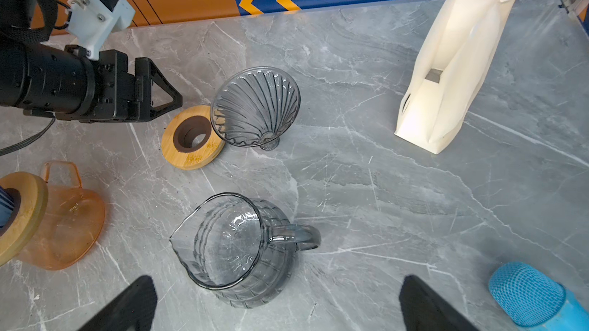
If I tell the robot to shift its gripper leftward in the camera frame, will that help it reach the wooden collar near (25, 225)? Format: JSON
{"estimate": "yes"}

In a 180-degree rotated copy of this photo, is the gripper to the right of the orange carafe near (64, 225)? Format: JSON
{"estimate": "no"}

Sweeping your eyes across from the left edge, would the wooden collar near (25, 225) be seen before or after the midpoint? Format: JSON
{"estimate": "before"}

